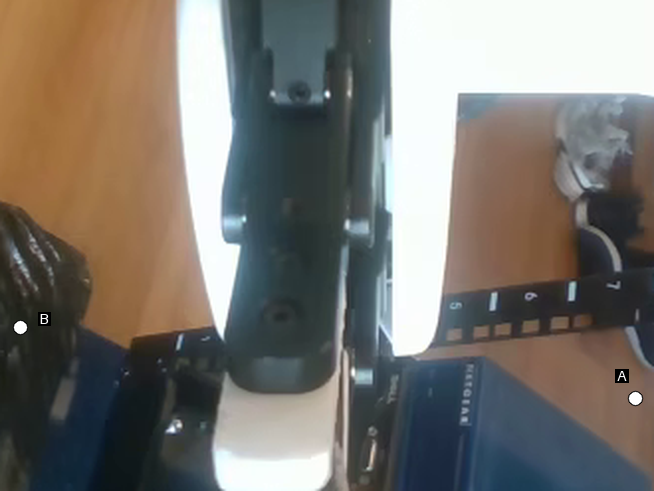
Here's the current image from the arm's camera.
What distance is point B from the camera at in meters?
approximately 0.64 m
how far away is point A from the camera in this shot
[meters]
approximately 2.79 m
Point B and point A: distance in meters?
approximately 2.34 m
